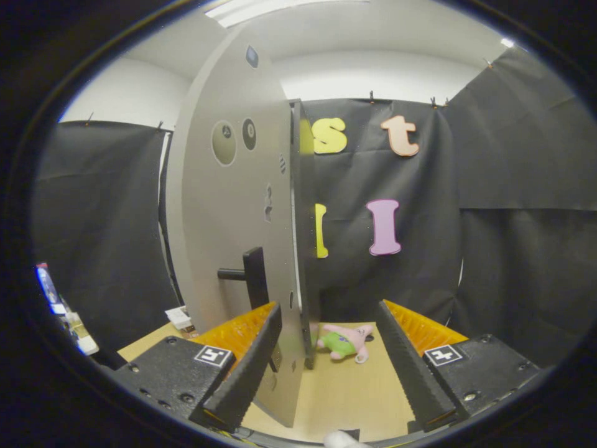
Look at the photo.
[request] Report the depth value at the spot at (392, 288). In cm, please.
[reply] In camera coordinates, the spot at (392, 288) has a depth of 89.4 centimeters.
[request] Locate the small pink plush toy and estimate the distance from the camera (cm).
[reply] (347, 341), 58.6 centimeters
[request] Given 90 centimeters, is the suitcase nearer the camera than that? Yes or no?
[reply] I can't answer that: there isn't a suitcase in the photo.
